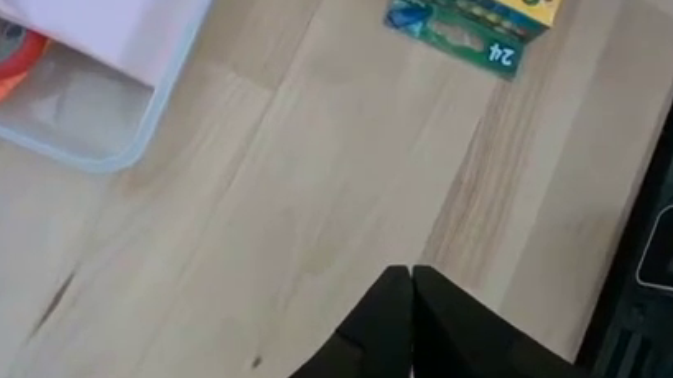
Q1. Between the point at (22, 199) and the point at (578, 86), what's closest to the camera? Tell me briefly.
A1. the point at (22, 199)

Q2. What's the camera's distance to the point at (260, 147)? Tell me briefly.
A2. Estimated at 9.9 in.

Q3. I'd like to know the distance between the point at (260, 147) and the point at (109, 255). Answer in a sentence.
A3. I get 3.2 in.

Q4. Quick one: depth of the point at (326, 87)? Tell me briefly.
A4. 10.2 in, roughly.

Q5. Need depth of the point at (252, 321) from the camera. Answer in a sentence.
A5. The depth is 9.5 in.

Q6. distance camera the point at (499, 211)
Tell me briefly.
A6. Estimated at 10.5 in.

